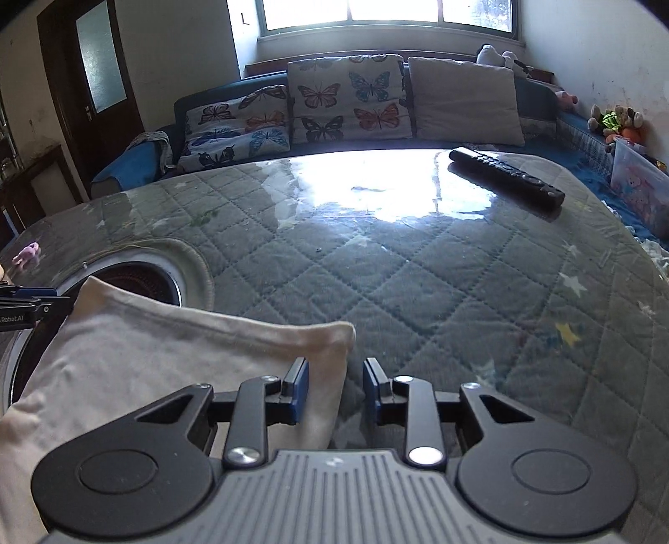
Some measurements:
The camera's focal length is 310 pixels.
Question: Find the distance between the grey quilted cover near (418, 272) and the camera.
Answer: 23.2 centimetres

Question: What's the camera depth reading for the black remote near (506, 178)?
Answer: 31.9 centimetres

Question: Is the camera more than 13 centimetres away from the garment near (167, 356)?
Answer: yes

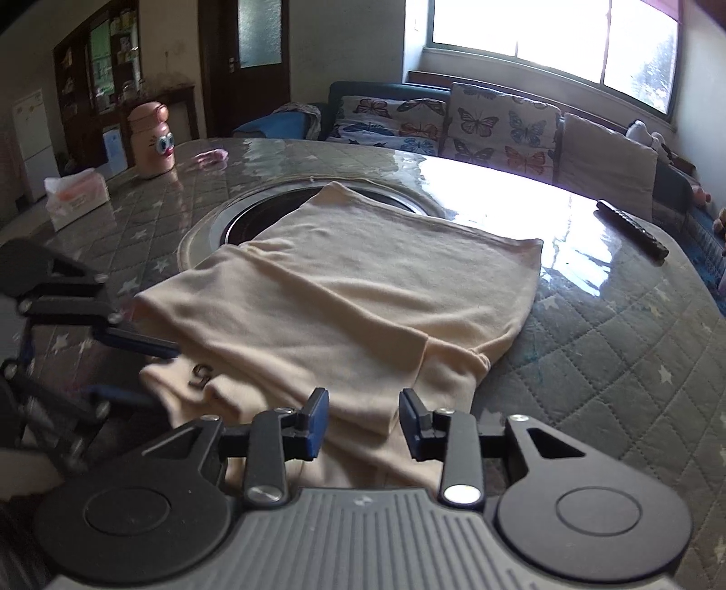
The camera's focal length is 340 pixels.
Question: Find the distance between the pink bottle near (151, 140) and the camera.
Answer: 48.7 centimetres

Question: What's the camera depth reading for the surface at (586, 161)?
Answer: 135.3 centimetres

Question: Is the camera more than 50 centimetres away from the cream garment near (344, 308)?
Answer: no

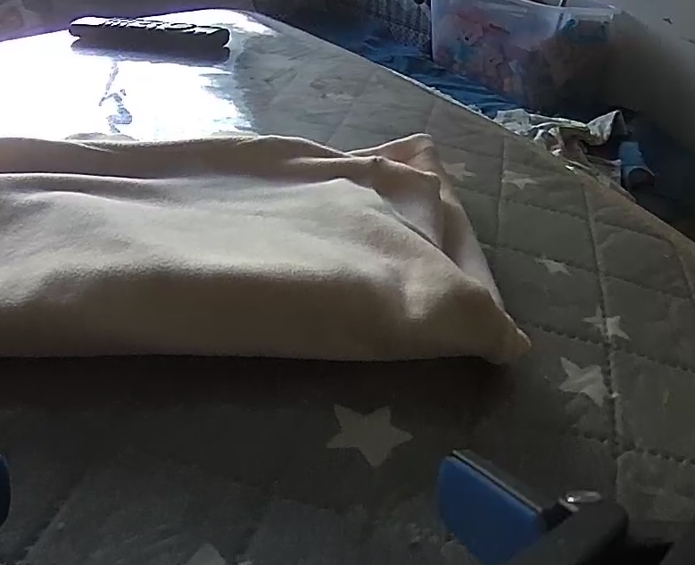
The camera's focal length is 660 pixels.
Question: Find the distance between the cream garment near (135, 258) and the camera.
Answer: 21.4 centimetres

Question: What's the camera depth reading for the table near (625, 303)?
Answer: 27.8 centimetres

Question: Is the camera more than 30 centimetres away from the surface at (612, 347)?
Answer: no

